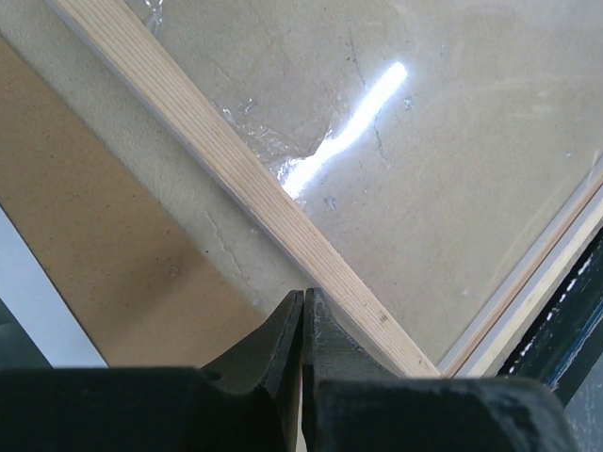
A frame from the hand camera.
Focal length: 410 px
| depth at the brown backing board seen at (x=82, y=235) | 0.161 metres |
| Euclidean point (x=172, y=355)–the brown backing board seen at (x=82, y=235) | 0.067 metres |
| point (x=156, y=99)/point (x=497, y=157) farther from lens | point (x=497, y=157) |
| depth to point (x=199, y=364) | 0.196 metres |
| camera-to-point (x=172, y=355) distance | 0.189 metres |
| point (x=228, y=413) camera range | 0.043 metres |
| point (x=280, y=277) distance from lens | 0.209 metres |
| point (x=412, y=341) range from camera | 0.251 metres |
